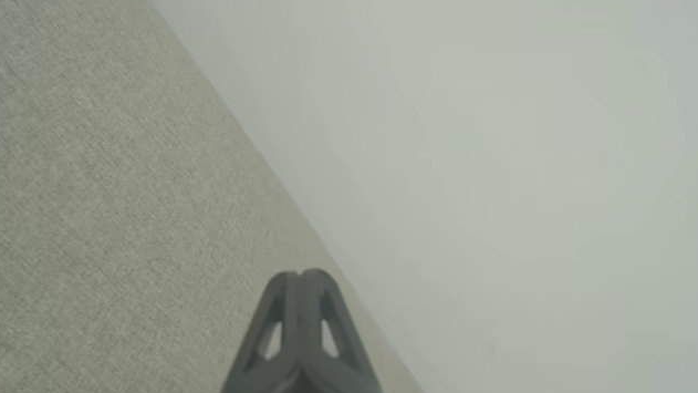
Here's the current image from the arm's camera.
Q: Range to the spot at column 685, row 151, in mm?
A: roughly 652 mm
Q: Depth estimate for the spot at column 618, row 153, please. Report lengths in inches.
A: roughly 25.8 in
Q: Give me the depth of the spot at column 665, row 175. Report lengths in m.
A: roughly 0.668 m
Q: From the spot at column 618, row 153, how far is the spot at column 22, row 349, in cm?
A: roughly 65.2 cm
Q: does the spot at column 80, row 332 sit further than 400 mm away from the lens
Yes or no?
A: no
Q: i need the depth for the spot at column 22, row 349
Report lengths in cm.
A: roughly 17.6 cm
